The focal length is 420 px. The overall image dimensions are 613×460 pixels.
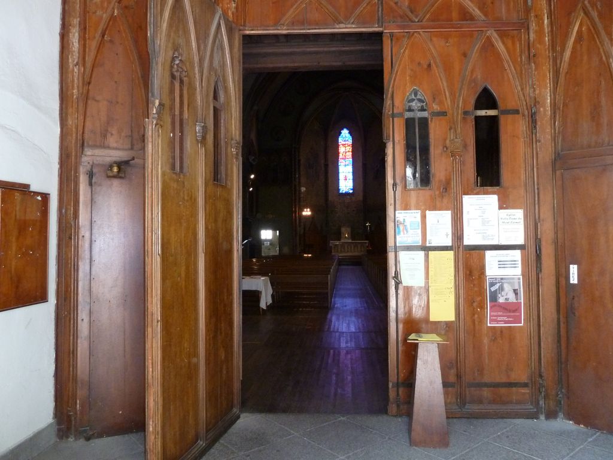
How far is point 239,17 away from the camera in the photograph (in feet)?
13.1

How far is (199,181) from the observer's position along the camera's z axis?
3.24 meters

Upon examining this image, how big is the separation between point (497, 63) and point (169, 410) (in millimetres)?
3952

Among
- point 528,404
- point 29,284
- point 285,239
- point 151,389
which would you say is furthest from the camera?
point 285,239

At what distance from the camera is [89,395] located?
3.46 m

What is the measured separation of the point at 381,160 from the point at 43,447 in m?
24.1

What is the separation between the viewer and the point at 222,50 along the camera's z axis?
3717 mm

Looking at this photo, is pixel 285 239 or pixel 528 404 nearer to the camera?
pixel 528 404

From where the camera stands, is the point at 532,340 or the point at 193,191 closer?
the point at 193,191

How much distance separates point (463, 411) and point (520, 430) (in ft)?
1.49

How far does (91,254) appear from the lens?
11.6ft

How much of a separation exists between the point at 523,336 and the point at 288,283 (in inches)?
256

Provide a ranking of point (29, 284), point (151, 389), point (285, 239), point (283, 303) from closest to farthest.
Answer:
1. point (151, 389)
2. point (29, 284)
3. point (283, 303)
4. point (285, 239)

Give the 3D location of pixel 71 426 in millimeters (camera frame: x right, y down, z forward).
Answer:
(-1893, 1585, 3404)

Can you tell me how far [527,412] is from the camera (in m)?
3.70

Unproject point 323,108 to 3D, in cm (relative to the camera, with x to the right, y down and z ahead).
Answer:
(101, -724, 2509)

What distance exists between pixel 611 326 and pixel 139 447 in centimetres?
390

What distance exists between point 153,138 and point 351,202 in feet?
80.8

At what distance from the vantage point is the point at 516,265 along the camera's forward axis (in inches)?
151

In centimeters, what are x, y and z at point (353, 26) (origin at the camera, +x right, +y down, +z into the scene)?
(44, -191, 398)

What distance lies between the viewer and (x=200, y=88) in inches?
128

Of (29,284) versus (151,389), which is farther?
(29,284)

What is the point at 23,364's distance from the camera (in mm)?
3078
